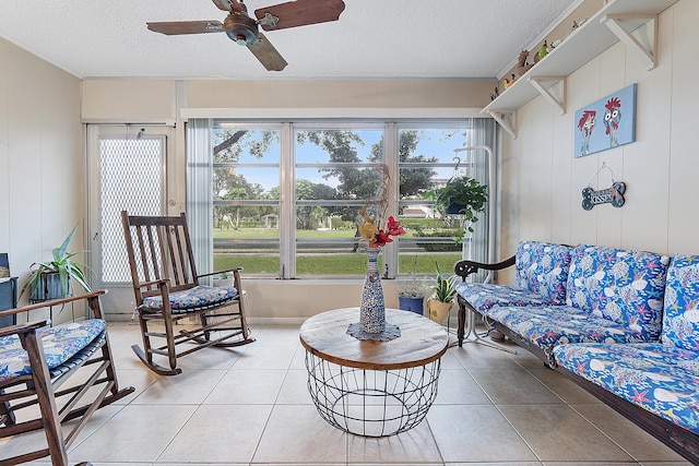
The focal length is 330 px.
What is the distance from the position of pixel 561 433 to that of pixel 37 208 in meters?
4.38

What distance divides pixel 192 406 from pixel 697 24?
3310mm

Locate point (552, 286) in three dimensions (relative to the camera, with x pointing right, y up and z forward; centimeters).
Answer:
(146, -38, 240)

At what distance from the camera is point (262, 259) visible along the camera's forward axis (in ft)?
12.3

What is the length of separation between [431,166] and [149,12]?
283 cm

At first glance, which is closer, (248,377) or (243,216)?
(248,377)

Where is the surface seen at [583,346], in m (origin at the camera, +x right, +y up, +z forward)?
(1.07, -0.52, 1.53)

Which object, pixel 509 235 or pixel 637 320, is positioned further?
pixel 509 235

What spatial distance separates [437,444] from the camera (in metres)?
1.66

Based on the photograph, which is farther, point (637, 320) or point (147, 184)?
point (147, 184)

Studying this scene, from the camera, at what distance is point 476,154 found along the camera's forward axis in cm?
354

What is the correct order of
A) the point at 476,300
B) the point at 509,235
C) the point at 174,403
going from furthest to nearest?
1. the point at 509,235
2. the point at 476,300
3. the point at 174,403

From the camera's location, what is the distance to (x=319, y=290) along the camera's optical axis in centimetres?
363

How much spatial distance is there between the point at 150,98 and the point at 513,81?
361 centimetres

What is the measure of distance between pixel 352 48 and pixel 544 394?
3048 millimetres

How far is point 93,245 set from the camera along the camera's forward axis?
3.62 meters

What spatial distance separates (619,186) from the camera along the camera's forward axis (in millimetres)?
2021

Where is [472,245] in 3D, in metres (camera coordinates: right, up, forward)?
(1.31, -0.13, 3.57)

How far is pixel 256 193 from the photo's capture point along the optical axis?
3709 millimetres

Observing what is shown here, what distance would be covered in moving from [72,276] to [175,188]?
4.04 feet

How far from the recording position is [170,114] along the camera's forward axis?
3.57 meters

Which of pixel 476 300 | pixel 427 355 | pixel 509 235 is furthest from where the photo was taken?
pixel 509 235

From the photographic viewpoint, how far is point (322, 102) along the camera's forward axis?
357cm
